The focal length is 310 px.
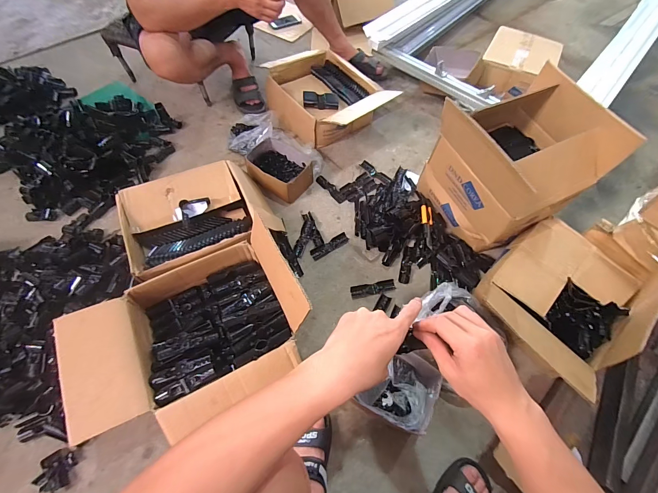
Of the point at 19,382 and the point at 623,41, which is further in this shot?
the point at 623,41

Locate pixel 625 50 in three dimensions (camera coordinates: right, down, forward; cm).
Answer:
(112.7, -74.8, 118.7)

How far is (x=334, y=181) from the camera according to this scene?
1.085 m

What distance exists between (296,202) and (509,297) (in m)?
0.667

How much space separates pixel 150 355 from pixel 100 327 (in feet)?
0.386

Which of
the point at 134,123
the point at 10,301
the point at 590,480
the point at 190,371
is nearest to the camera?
the point at 590,480

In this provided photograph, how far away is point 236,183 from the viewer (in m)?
0.916

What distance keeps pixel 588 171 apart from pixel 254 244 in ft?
2.783

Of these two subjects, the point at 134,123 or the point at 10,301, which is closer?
the point at 10,301

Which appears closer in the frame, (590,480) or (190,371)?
(590,480)

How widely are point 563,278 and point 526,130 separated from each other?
0.422m

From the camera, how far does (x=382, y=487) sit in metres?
0.681

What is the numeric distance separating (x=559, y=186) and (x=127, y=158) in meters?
1.255

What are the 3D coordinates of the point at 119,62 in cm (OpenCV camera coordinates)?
(-87.3, -76.8, 129.8)

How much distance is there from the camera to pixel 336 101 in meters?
1.148

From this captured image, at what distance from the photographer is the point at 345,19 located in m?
1.516

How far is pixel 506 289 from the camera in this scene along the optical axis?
76.5cm

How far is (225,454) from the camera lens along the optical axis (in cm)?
28.0

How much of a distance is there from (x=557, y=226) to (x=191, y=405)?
1012 millimetres

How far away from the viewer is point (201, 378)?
0.643m

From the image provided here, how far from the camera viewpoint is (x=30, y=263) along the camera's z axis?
0.827 m

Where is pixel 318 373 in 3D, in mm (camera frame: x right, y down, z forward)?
(-11, 129, 318)

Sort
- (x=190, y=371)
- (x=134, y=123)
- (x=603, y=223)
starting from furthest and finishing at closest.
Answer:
(x=134, y=123), (x=603, y=223), (x=190, y=371)
